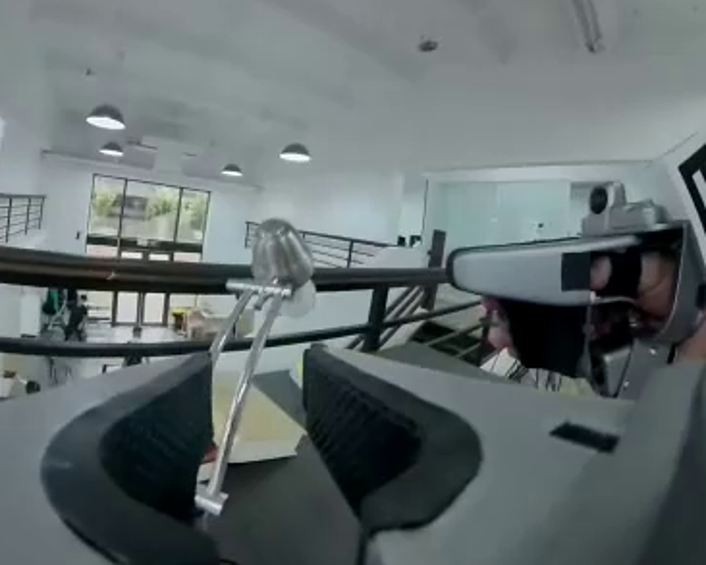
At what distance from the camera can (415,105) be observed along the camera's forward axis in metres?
4.289

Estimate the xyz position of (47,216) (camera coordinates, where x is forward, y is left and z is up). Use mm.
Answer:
(3833, 6349, 1062)

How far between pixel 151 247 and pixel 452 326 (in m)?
6.381

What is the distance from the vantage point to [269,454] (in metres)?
0.465

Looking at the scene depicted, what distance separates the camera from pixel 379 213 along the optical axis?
209.84 inches

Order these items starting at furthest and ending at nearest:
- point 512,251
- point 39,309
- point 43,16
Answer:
point 39,309, point 43,16, point 512,251

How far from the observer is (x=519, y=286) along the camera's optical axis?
161 millimetres

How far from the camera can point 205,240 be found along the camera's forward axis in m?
6.272

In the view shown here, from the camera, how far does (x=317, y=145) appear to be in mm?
5599

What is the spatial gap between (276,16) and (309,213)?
153.98 inches

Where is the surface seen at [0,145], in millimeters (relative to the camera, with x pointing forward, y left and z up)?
(1917, 5149, 1802)

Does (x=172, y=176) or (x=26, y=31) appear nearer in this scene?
(x=26, y=31)

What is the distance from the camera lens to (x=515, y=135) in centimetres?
355.8

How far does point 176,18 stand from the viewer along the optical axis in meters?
2.208

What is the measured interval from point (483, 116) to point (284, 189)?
13.965 ft

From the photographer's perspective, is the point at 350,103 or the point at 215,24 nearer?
the point at 215,24

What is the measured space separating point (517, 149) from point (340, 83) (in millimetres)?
2955

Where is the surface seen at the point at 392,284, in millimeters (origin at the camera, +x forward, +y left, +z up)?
(1245, -160, -9)

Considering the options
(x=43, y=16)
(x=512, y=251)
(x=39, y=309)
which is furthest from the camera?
(x=39, y=309)

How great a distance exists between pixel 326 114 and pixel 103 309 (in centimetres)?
742.3

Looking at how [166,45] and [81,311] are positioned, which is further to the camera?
[81,311]

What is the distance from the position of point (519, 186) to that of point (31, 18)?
27.151 ft

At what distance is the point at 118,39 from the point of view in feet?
7.313
